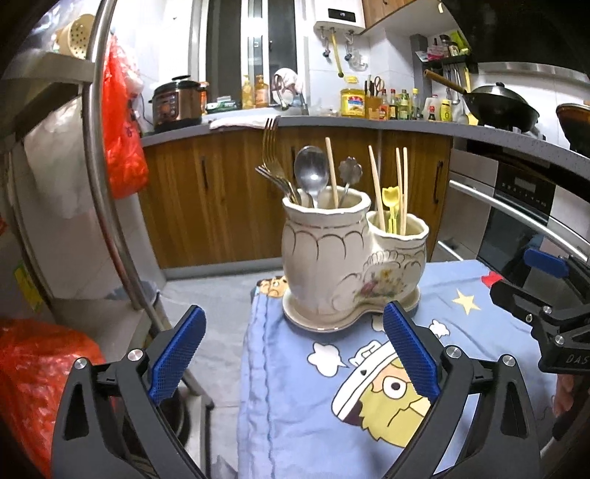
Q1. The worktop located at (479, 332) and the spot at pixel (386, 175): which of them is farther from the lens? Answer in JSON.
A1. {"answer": "spot at pixel (386, 175)"}

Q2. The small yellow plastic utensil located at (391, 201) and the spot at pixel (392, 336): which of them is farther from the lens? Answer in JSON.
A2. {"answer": "small yellow plastic utensil located at (391, 201)"}

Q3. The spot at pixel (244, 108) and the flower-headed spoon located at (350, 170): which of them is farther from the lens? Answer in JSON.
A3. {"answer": "spot at pixel (244, 108)"}

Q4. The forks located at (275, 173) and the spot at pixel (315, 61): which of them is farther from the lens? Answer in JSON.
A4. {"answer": "spot at pixel (315, 61)"}

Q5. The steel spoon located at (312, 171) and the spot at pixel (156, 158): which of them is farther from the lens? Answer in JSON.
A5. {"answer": "spot at pixel (156, 158)"}

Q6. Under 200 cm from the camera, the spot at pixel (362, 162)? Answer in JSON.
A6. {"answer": true}

